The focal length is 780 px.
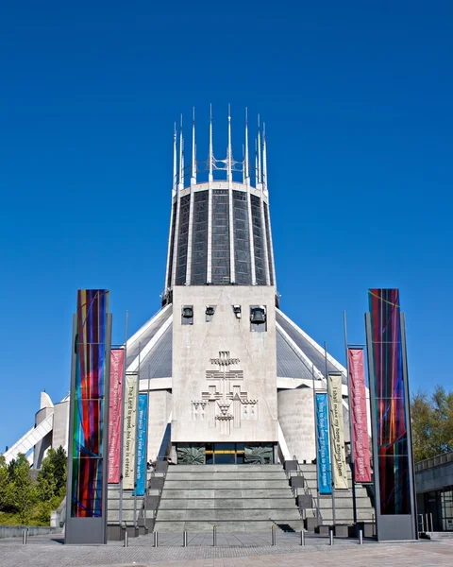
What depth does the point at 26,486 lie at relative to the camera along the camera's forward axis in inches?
1748

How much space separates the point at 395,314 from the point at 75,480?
12.2 m

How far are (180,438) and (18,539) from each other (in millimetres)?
15132

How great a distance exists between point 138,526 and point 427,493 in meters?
15.2

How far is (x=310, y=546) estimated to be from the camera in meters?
24.8

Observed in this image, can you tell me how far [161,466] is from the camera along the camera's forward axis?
143 ft

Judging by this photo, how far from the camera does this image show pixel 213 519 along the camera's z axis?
119 feet

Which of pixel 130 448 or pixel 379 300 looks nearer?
pixel 379 300

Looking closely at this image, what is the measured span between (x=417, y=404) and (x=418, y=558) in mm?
39610

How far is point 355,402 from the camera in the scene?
2884 cm

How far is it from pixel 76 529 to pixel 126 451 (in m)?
7.28

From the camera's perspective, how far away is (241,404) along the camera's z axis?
1785 inches

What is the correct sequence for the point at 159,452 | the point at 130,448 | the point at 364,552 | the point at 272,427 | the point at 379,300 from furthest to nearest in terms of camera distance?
the point at 159,452
the point at 272,427
the point at 130,448
the point at 379,300
the point at 364,552

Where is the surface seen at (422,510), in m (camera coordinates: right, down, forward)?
(9.94, 11.52, 39.78)

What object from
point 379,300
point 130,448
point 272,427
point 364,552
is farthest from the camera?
point 272,427

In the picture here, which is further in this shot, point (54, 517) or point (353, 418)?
point (54, 517)

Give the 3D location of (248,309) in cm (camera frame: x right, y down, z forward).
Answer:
(136, 160, 4819)

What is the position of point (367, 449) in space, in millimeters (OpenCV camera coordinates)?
(5363, 6295, 29781)

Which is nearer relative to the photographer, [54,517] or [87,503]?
[87,503]

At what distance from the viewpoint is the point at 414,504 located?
2553cm

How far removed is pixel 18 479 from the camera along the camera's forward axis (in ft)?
146

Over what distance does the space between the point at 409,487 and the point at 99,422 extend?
10469 mm

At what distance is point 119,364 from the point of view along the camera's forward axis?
30.5 meters
